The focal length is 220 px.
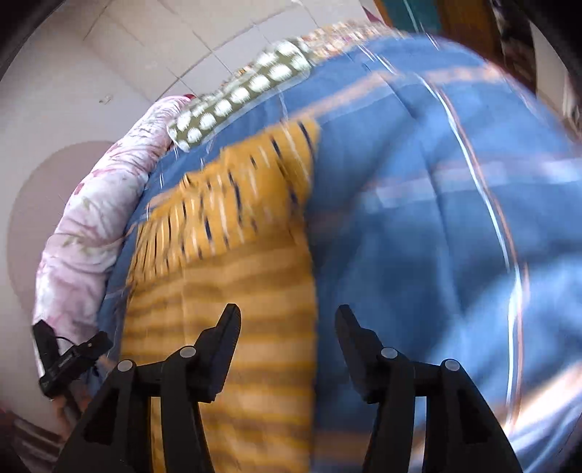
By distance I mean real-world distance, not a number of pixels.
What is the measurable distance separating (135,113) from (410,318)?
243.1cm

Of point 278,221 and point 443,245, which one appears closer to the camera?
point 443,245

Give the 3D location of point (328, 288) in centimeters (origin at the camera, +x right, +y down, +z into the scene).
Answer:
(3.1, 2.8, 16.7)

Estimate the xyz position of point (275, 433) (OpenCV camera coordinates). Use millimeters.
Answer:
(-8, 136, 126)

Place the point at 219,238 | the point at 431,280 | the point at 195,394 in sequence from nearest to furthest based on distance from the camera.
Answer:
1. the point at 195,394
2. the point at 431,280
3. the point at 219,238

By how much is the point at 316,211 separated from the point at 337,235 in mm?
36

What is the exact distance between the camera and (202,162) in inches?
17.92

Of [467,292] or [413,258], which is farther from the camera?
[413,258]

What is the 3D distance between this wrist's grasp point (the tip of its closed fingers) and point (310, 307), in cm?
4.0

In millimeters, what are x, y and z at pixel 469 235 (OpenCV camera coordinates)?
(132, -11, 122)

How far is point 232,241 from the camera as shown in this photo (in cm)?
23.8

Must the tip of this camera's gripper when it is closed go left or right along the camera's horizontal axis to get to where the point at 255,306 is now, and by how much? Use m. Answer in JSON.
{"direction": "left", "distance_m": 0.029}

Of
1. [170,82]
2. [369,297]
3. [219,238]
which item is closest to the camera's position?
[369,297]

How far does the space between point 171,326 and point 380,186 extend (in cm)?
28.1

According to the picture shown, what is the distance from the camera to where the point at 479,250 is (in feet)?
0.370

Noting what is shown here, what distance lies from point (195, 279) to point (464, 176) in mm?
301

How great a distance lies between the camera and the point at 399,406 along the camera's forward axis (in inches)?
1.87

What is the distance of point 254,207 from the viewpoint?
23.8 cm

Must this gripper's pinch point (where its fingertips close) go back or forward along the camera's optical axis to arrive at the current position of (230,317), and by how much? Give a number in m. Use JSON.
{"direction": "back", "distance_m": 0.028}

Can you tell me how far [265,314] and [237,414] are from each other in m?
0.093

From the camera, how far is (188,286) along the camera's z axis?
0.253 meters

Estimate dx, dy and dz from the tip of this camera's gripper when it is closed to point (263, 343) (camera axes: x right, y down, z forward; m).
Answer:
(-0.020, 0.038, 0.040)

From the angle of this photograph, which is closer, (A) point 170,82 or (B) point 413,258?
(B) point 413,258

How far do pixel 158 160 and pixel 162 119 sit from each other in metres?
0.261

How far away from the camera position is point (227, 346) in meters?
0.087

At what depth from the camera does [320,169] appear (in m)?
0.237

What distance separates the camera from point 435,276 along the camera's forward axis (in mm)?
121
